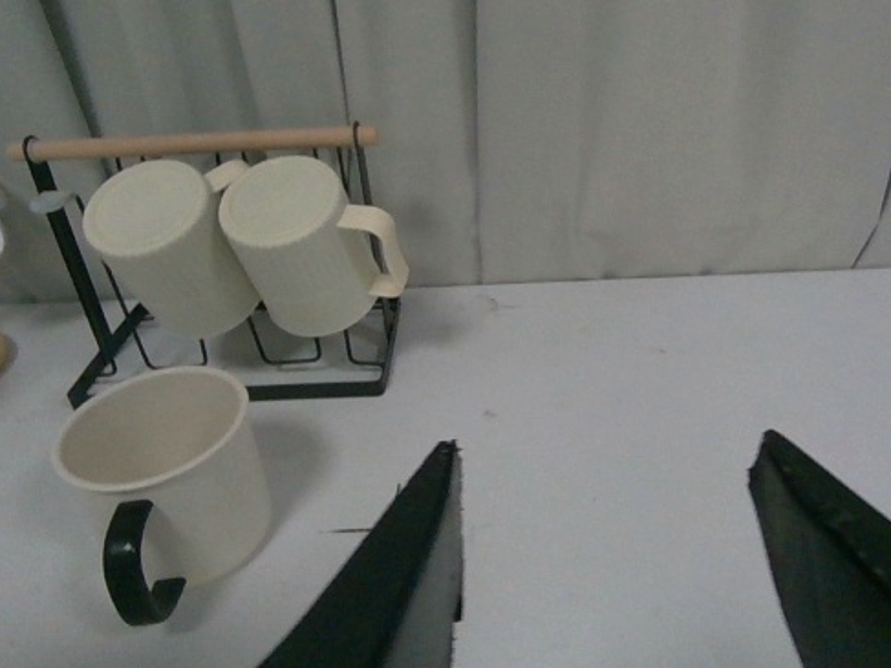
sideways offset of the cup near 158,451 from fingertips: left: 21 cm
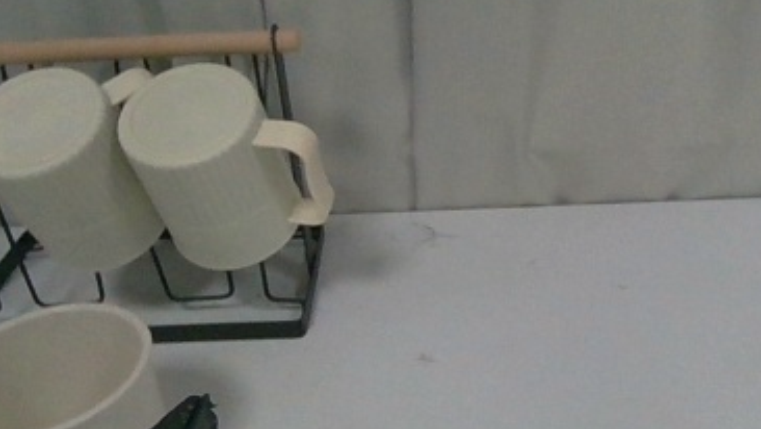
sideways offset of the cup near 198,140 from fingertips: left: 14 cm
